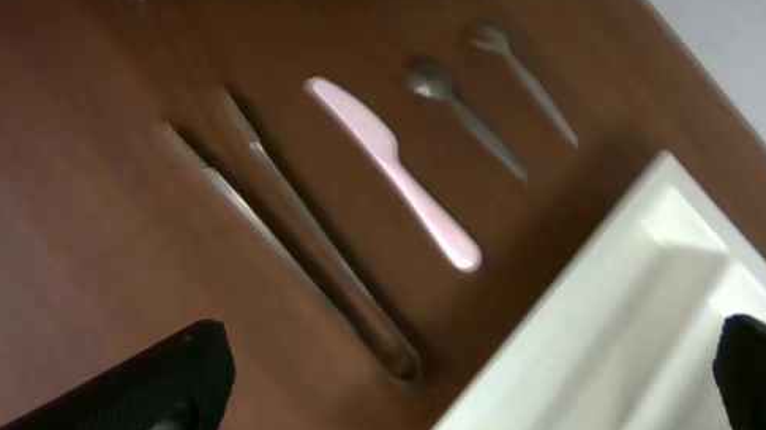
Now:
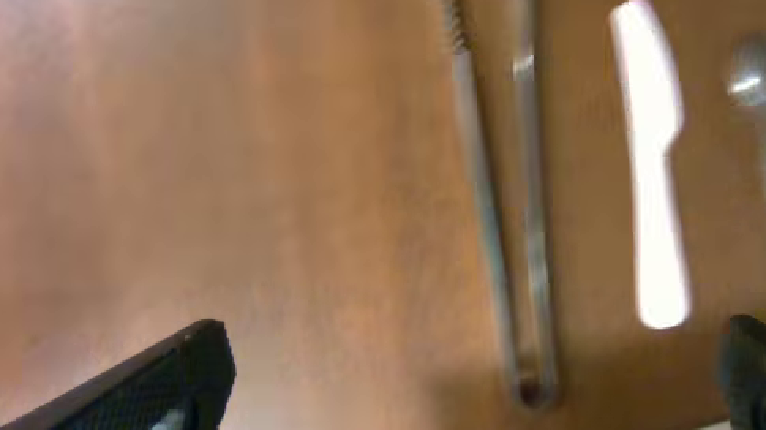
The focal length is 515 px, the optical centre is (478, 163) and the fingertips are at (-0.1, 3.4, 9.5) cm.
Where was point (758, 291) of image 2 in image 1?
[521, 212]
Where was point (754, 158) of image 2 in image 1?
[459, 128]
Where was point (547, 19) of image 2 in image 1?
[261, 120]
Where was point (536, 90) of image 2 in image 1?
[277, 167]
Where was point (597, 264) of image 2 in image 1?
[400, 255]
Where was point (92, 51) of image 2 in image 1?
out of view
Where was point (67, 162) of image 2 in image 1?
out of view
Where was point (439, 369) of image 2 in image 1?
[334, 401]
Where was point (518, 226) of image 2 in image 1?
[329, 264]
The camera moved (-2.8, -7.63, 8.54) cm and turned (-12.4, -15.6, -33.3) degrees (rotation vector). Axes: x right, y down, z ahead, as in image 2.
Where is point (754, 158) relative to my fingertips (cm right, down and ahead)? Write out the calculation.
Match in image 1: (459, 128)
Lens distortion: small
Corrected for the turn = (459, 128) rotated by (12.4, 15.6, 33.3) degrees = (654, 52)
Shift in y = 52 - 158 = -106 px
Pixels from centre = 52 - 163 = -111 px
Depth = (focal length * move down - pixels from centre * move ahead) / shift = (515 * (-7.63) - (-111) * 8.54) / (-106) = (-3929.45 - (-947.94)) / (-106) = -2981.51 / (-106) = 28.1 cm
Right of the camera = (x - centre x) * depth / focal length = (754 - 478) * 28.1 / 515 = 15.1 cm
Down from the camera = (y - centre y) * depth / focal length = (158 - 163) * 28.1 / 515 = -0.3 cm
From the fingertips = (right, down, depth) - fingertips = (15.1, -0.3, 28.1) - (-0.1, 3.4, 9.5) = (15.2, -3.7, 18.6) cm
Between the fingers? no
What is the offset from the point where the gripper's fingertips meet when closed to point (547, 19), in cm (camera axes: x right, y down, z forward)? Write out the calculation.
Match in image 1: (261, 120)
Lens distortion: small
Corrected for the turn = (261, 120) rotated by (12.4, 15.6, 33.3) degrees = (487, -59)
Shift in y = -59 - 19 = -78 px
Pixels from centre = -59 - 163 = -222 px
Depth = (focal length * move down - pixels from centre * move ahead) / shift = (515 * (-7.63) - (-222) * 8.54) / (-78) = (-3929.45 - (-1895.88)) / (-78) = -2033.57 / (-78) = 26.1 cm
Right of the camera = (x - centre x) * depth / focal length = (547 - 478) * 26.1 / 515 = 3.5 cm
Down from the camera = (y - centre y) * depth / focal length = (19 - 163) * 26.1 / 515 = -7.3 cm
From the fingertips = (right, down, depth) - fingertips = (3.5, -7.3, 26.1) - (-0.1, 3.4, 9.5) = (3.6, -10.7, 16.6) cm
Between the fingers? no
